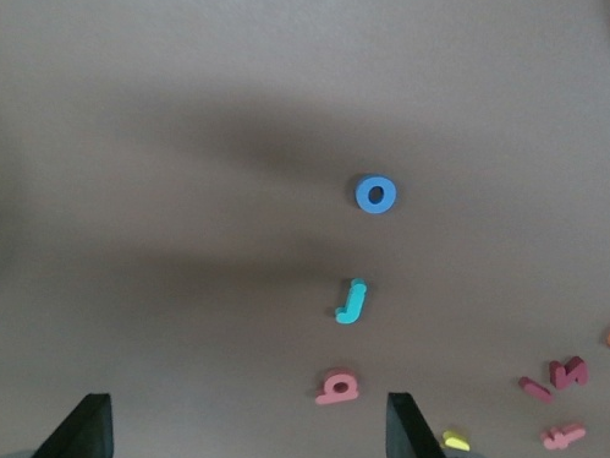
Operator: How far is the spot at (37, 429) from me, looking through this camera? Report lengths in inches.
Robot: 14.0
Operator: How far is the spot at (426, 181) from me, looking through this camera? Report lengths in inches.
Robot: 12.1
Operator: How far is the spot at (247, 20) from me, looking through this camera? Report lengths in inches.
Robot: 10.4
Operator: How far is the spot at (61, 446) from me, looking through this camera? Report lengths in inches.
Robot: 4.6
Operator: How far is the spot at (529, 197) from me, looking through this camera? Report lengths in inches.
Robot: 12.5
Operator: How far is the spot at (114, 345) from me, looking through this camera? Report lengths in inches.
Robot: 13.1
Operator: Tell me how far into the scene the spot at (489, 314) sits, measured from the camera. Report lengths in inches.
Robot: 13.7
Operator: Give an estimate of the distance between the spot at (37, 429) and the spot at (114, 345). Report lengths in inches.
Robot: 4.0
